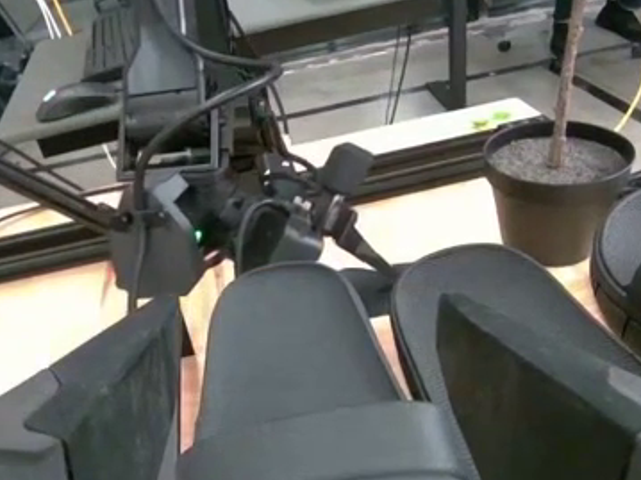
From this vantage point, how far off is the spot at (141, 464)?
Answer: Around 3.2 inches.
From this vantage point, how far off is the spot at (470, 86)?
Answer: Around 121.6 inches.
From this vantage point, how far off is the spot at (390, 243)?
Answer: Around 24.0 inches.
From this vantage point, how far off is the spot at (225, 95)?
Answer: Around 15.3 inches.
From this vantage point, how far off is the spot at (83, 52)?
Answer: Around 43.7 inches.
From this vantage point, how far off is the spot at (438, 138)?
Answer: Around 30.3 inches.
